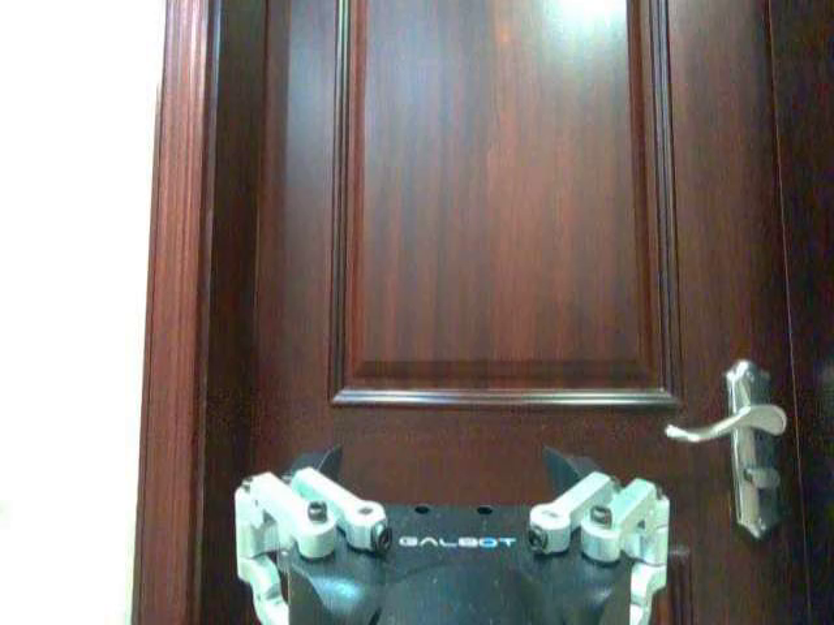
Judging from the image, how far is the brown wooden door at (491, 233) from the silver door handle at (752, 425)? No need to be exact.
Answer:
33 centimeters
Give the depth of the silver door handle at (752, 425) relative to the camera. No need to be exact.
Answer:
45 centimeters
